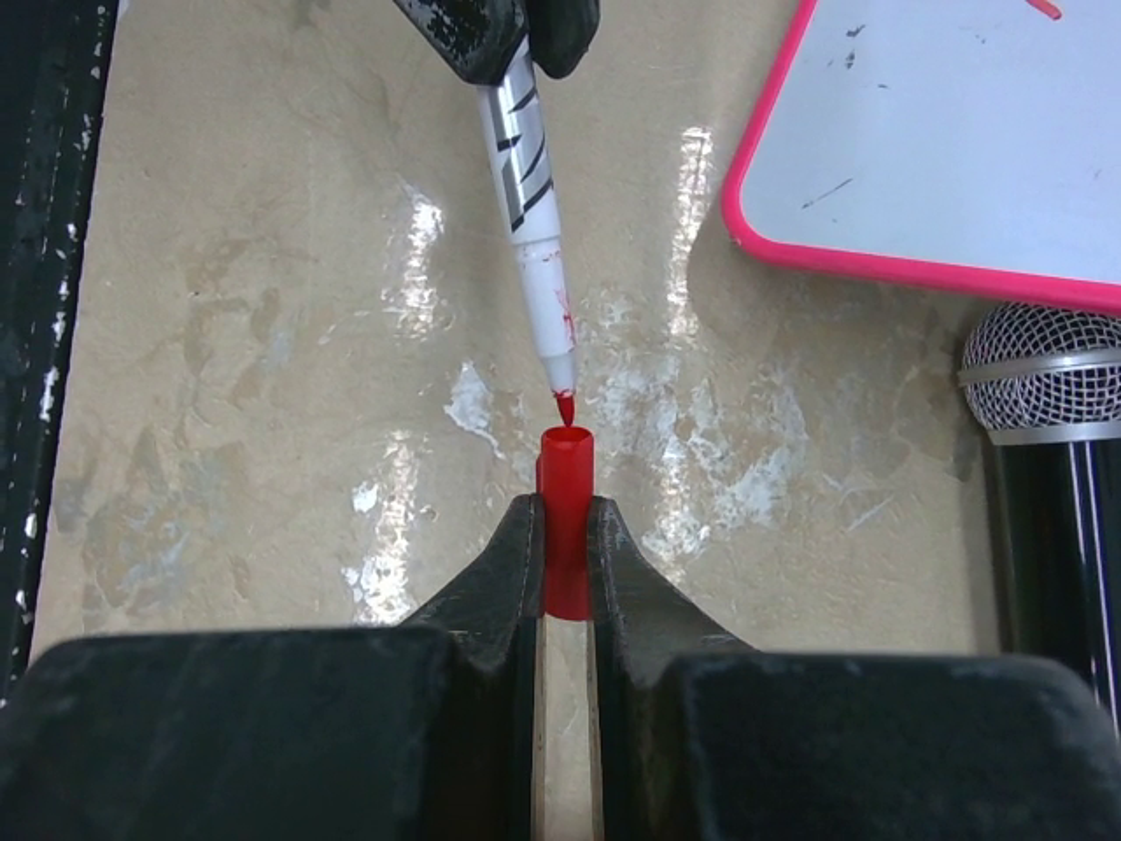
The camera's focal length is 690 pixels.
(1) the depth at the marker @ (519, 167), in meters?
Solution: Roughly 0.114 m
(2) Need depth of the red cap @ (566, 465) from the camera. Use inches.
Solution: Roughly 5.4 in
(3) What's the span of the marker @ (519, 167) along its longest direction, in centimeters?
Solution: Roughly 6.3 cm
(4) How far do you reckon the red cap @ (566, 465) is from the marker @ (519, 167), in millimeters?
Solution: Roughly 56 mm
